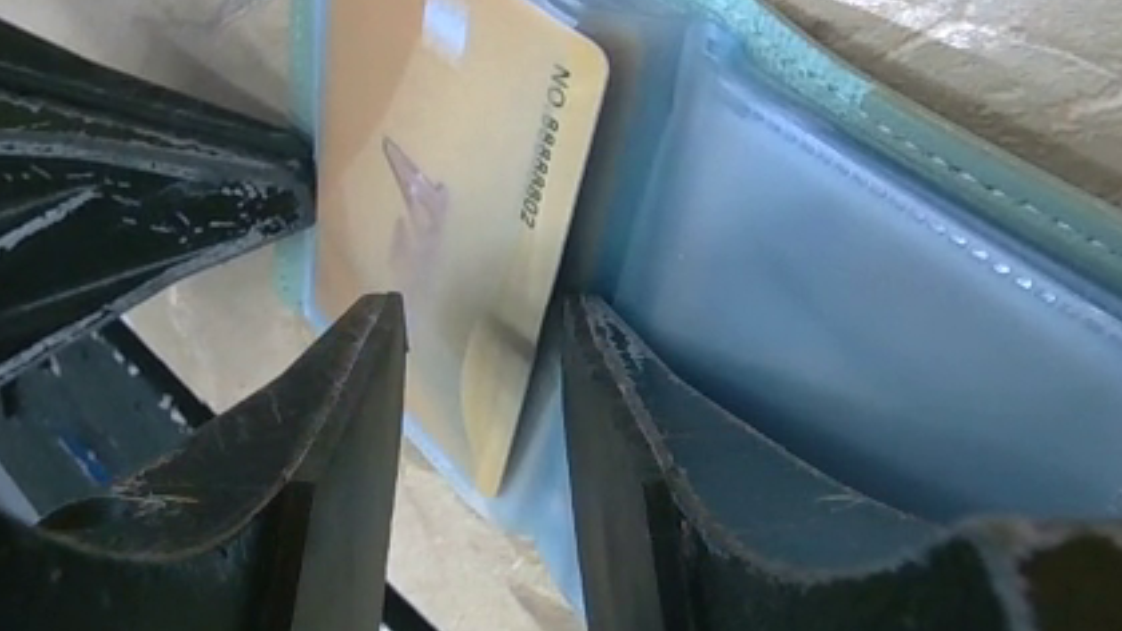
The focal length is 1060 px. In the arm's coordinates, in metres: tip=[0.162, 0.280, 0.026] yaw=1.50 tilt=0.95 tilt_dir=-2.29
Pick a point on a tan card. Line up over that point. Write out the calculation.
Tan card: at (452, 164)
Going straight down, the gripper lands at: (509, 305)
Error right in the image ~ -0.010 m
Error up in the image ~ 0.019 m
Image right, in the arm's axes = (cos(yaw), sin(yaw)) = (cos(1.50), sin(1.50)) = (0.071, 0.997)
Image up, in the arm's axes = (-sin(yaw), cos(yaw)) = (-0.997, 0.071)
Move = error right * image right + error up * image up = -0.010 * (0.071, 0.997) + 0.019 * (-0.997, 0.071) = (-0.020, -0.009) m
Target = tip + move = (0.162, 0.280) + (-0.020, -0.009) = (0.142, 0.271) m
Length of the move = sqrt((-0.020)**2 + (-0.009)**2) = 0.022 m
Lined up already (within 0.02 m)? 0.022 >= 0.02, so no
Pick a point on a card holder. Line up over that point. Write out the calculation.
Card holder: at (893, 311)
Going straight down, the gripper lands at: (509, 305)
Error right in the image ~ 0.055 m
Error up in the image ~ 0.019 m
Image right, in the arm's axes = (cos(yaw), sin(yaw)) = (cos(1.50), sin(1.50)) = (0.071, 0.997)
Image up, in the arm's axes = (-sin(yaw), cos(yaw)) = (-0.997, 0.071)
Move = error right * image right + error up * image up = 0.055 * (0.071, 0.997) + 0.019 * (-0.997, 0.071) = (-0.015, 0.056) m
Target = tip + move = (0.162, 0.280) + (-0.015, 0.056) = (0.147, 0.336) m
Length of the move = sqrt((-0.015)**2 + 0.056**2) = 0.058 m
Lined up already (within 0.02 m)? 0.058 >= 0.02, so no
